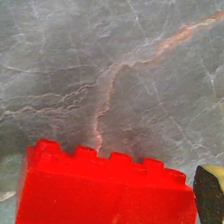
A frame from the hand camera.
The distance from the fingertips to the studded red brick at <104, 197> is 10 millimeters.
